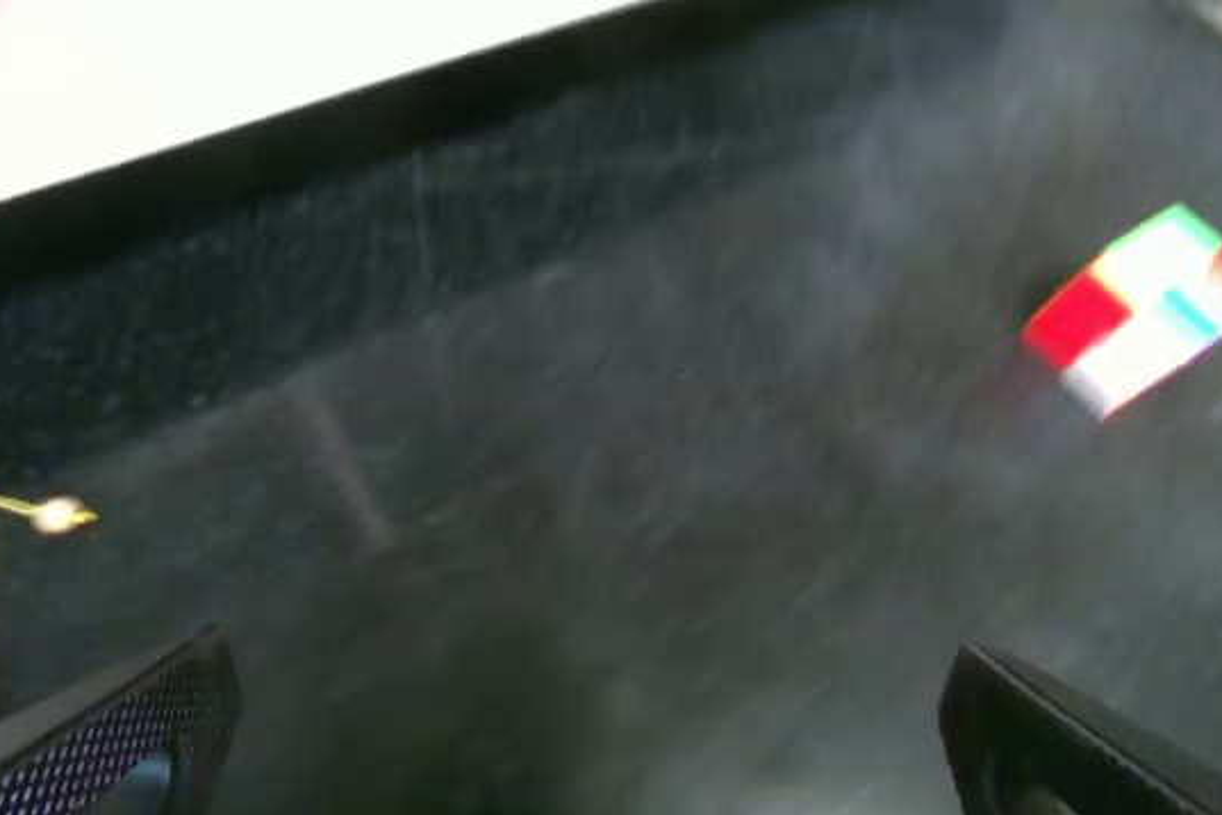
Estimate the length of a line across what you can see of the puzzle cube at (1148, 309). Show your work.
Actual size ≈ 5.5 cm
Edge pixels: (1101, 256), (1191, 358)
Size in pixels = √((1191 − 1101)² + (358 − 256)²) = 136 px
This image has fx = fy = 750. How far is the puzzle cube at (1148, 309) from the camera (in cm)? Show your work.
Distance from the camera = focal length × actual size / size in pixels = 750 × 5.5 / 136 = 30.3 cm
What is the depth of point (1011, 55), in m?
0.439
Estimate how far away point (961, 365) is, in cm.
32.7
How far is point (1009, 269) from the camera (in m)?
0.357
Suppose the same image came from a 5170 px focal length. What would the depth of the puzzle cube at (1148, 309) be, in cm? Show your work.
Distance from the camera = focal length × actual size / size in pixels = 5170 × 5.5 / 136 = 209.1 cm
